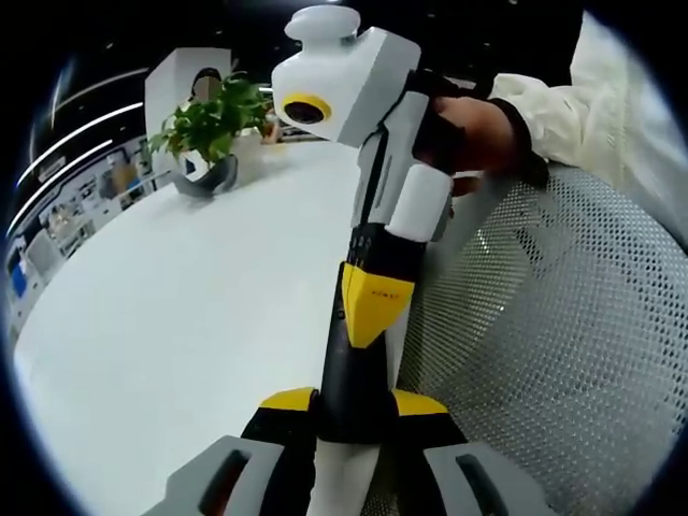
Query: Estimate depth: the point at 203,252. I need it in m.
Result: About 0.249 m from the camera.
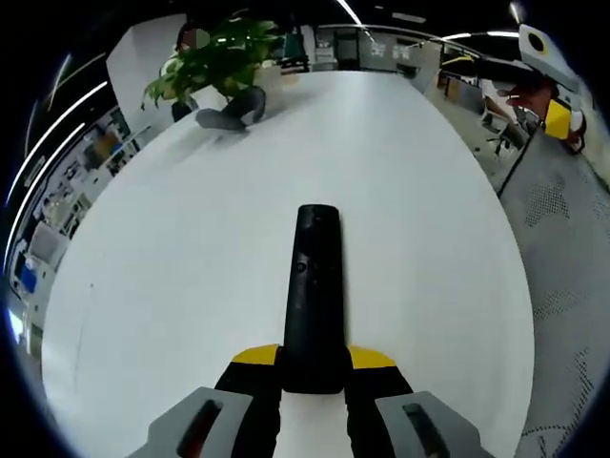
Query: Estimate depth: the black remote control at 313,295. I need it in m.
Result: About 0.123 m from the camera.
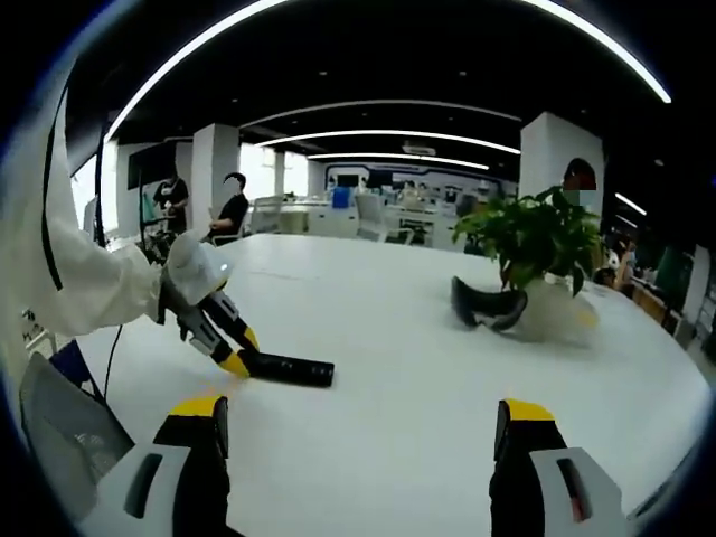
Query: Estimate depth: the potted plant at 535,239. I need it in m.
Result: About 0.353 m from the camera.
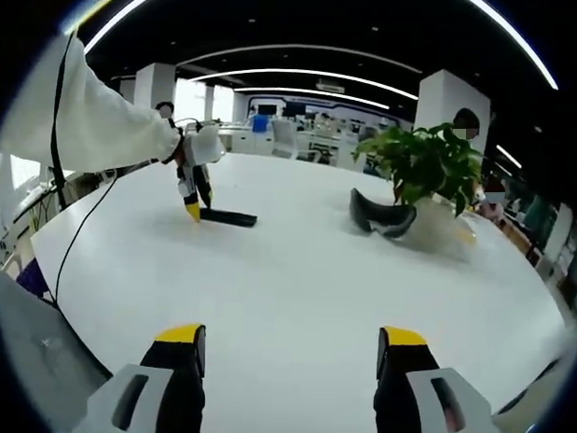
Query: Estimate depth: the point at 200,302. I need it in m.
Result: About 0.230 m from the camera.
